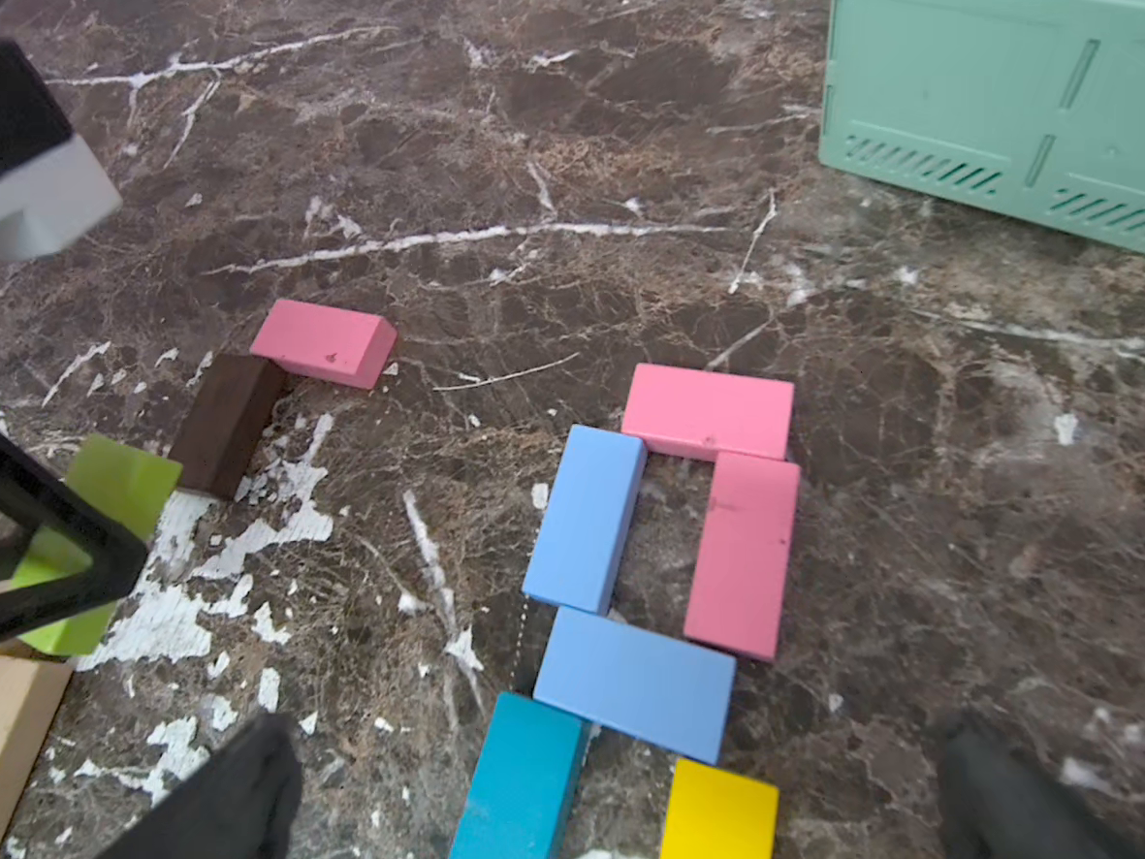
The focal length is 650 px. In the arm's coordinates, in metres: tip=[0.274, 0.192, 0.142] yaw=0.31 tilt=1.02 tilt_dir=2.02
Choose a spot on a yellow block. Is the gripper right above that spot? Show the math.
Yellow block: at (719, 820)
Where the gripper would land: (698, 776)
Offset right in the image ≈ 0.005 m
Offset up in the image ≈ -0.010 m
Image right, in the arm's axes = (cos(yaw), sin(yaw)) = (cos(0.31), sin(0.31)) = (0.952, 0.305)
Image up, in the arm's axes = (-sin(yaw), cos(yaw)) = (-0.305, 0.952)
Move = offset right · image right + offset up · image up = 0.005 · (0.952, 0.305) + (-0.010) · (-0.305, 0.952) = (0.008, -0.008) m
Goal = tip + move = (0.274, 0.192) + (0.008, -0.008) = (0.282, 0.184) m
Distance to move = √(0.008² + (-0.008)²) = 0.011 m
Lined up (within 0.02 m)? 0.011 < 0.02, so yes
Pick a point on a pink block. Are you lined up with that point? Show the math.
Pink block: at (732, 618)
Where the gripper would land: (698, 776)
Offset right in the image ≈ 0.013 m
Offset up in the image ≈ 0.041 m
Image right, in the arm's axes = (cos(yaw), sin(yaw)) = (cos(0.31), sin(0.31)) = (0.952, 0.305)
Image up, in the arm's axes = (-sin(yaw), cos(yaw)) = (-0.305, 0.952)
Move = offset right · image right + offset up · image up = 0.013 · (0.952, 0.305) + 0.041 · (-0.305, 0.952) = (0.000, 0.043) m
Goal = tip + move = (0.274, 0.192) + (0.000, 0.043) = (0.274, 0.235) m
Distance to move = √(0.000² + 0.043²) = 0.043 m
Lined up (within 0.02 m)? 0.043 ≥ 0.02, so no
